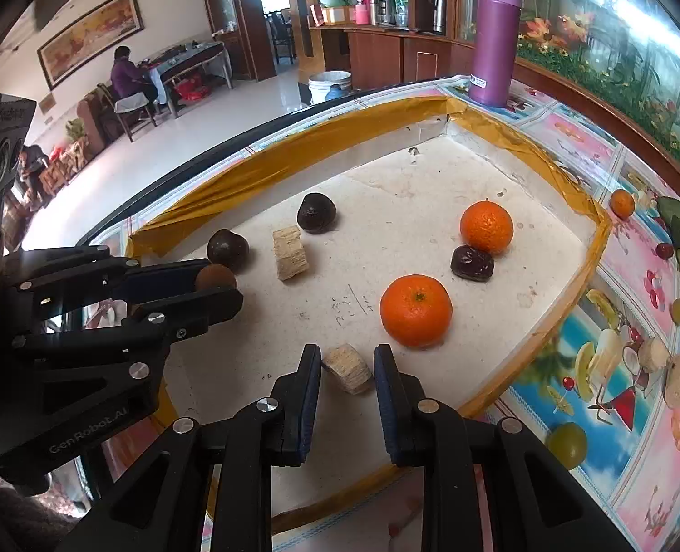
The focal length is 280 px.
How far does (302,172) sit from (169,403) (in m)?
0.174

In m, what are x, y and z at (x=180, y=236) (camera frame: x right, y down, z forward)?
(-0.111, -0.028, 0.171)

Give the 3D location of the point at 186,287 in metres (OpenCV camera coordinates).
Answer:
(-0.081, 0.006, 0.132)

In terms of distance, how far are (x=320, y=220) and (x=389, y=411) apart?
4.98 inches

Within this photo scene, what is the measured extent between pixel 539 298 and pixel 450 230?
0.247 feet

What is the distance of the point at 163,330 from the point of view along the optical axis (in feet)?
0.286

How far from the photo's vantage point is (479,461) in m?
0.061

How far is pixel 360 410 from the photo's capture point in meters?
0.120

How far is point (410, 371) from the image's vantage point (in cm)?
12.9

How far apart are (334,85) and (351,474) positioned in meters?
1.811

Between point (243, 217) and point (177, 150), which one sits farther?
point (177, 150)

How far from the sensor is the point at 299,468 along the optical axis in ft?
0.349

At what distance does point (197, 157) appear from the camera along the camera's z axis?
0.866 ft

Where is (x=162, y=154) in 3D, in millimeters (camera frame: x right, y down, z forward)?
(-1608, -1103, 1985)

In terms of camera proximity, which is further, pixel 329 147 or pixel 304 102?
pixel 304 102

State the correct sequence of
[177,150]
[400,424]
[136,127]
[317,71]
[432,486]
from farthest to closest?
[136,127]
[177,150]
[317,71]
[400,424]
[432,486]

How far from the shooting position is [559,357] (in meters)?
0.121

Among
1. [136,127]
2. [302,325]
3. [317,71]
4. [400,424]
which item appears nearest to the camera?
[400,424]

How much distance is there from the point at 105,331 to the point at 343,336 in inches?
4.38

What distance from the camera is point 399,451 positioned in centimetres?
6.4

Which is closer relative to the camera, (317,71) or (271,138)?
(271,138)

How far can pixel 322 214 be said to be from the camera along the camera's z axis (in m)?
0.174

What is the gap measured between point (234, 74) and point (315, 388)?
170.24 inches
